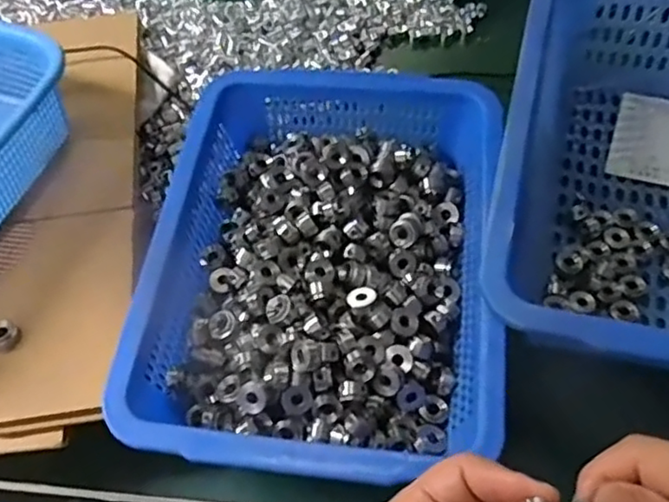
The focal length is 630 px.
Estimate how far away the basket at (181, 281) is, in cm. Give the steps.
Opposite edges: (303, 72), (305, 477)
Actual size ≈ 29.1 cm
Size in the image = √((305 - 303)² + (477 - 72)²) = 405 px
Depth = focal length × actual size / size in the image = 630 × 29.1 / 405 = 45.3 cm
